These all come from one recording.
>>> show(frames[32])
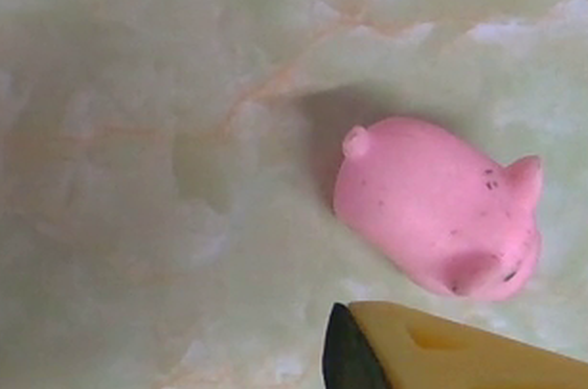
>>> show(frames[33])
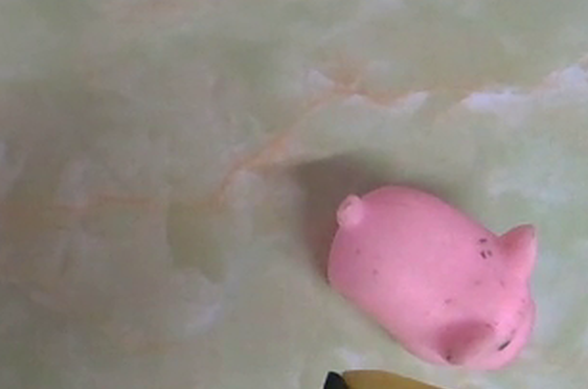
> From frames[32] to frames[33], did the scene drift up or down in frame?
down
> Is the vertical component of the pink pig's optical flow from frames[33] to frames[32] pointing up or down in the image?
up
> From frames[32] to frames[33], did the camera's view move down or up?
up
